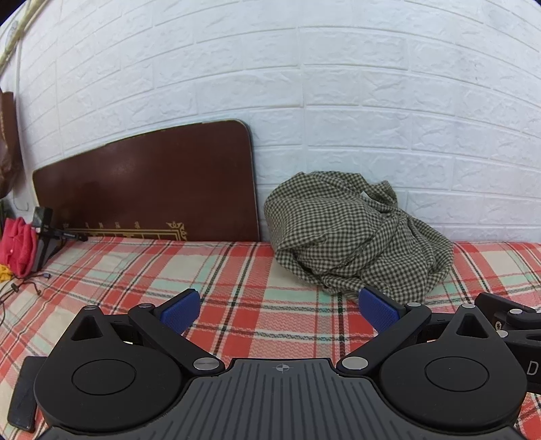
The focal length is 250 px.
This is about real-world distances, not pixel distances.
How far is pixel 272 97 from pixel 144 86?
0.838ft

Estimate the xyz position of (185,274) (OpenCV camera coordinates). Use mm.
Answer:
(-149, 80, 389)

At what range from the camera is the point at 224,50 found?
34.3 cm

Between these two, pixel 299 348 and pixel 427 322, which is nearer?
pixel 427 322

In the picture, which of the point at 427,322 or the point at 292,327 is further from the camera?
the point at 292,327

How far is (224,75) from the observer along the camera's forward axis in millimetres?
362

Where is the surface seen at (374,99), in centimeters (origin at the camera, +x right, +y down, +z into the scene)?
(16.1, -20.7, 35.8)

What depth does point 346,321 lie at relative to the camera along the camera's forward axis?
0.952 feet

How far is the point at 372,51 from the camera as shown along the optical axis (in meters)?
0.323

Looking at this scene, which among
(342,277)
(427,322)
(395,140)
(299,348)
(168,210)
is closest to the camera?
(427,322)

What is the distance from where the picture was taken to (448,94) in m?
0.325

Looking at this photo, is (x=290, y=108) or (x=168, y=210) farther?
(x=168, y=210)

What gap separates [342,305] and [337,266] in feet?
0.179

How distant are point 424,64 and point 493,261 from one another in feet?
1.205

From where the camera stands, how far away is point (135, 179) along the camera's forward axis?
45.3 cm

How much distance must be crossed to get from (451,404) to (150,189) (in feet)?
1.718

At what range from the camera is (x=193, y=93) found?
1.250 ft

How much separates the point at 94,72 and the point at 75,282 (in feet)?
1.487

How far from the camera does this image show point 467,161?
36.5cm

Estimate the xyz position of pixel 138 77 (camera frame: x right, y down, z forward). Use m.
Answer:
(-0.270, -0.289, 0.376)

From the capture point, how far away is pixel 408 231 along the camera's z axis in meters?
0.342

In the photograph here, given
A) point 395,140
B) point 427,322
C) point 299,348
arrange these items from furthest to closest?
point 395,140, point 299,348, point 427,322

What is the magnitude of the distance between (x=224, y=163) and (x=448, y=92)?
42.3cm
